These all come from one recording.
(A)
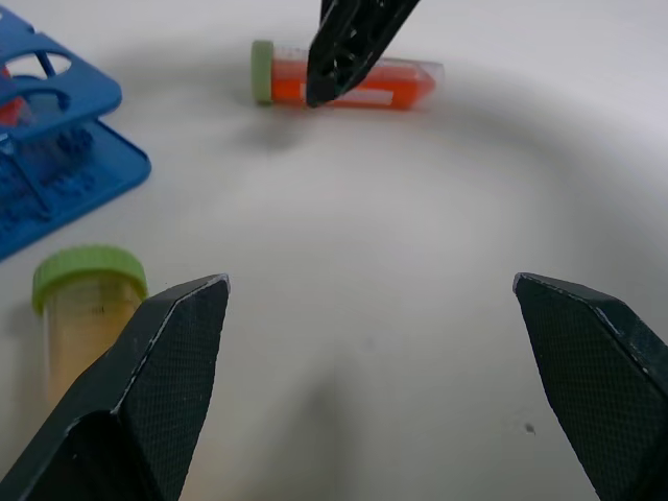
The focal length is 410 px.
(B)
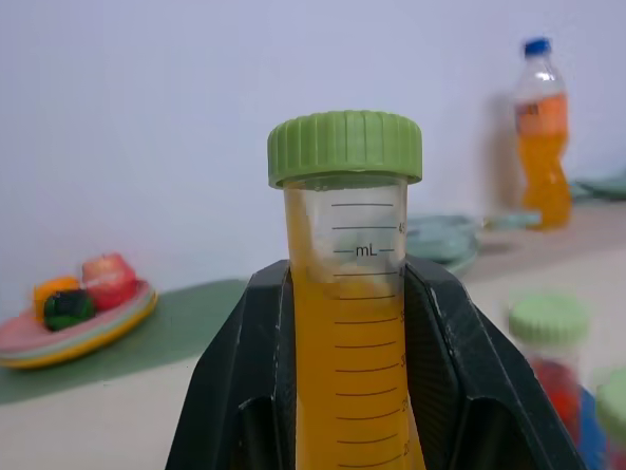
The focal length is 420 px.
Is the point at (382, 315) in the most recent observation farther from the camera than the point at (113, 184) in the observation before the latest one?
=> no
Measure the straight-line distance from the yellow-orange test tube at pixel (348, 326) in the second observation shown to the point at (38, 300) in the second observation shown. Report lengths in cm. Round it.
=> about 59 cm
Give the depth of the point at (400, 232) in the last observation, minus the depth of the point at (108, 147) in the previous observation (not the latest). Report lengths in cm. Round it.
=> -12 cm
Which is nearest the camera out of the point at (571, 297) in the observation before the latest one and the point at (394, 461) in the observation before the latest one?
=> the point at (571, 297) in the observation before the latest one
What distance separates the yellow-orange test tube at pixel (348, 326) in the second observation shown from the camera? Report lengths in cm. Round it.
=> about 9 cm
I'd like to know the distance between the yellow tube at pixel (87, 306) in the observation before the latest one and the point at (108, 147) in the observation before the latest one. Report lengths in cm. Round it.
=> about 11 cm
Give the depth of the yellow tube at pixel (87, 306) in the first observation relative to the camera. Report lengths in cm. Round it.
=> about 14 cm
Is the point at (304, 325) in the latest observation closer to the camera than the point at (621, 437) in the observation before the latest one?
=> no
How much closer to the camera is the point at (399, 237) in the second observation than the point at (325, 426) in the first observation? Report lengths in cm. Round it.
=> 4 cm
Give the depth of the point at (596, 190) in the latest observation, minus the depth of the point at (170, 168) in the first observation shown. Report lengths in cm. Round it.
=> 41 cm
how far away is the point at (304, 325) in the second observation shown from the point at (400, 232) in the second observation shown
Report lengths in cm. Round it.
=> about 3 cm
